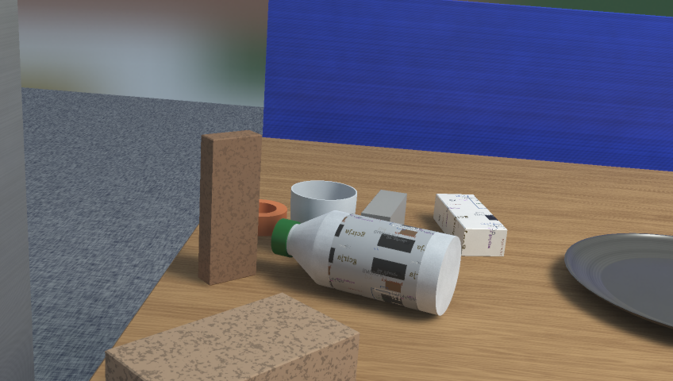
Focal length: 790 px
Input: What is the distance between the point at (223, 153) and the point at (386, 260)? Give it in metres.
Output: 0.15 m.
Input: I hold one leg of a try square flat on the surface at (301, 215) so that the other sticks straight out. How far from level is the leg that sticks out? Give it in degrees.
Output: 2°.
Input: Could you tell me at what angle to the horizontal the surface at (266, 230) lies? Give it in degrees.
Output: 90°.
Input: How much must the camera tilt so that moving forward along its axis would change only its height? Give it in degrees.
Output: 73°.
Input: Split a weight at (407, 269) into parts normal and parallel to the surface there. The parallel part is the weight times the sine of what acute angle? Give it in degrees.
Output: 71°.
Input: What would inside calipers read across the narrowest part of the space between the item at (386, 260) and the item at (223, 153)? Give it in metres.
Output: 0.01 m.
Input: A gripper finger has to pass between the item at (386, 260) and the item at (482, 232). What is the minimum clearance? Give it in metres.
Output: 0.09 m.
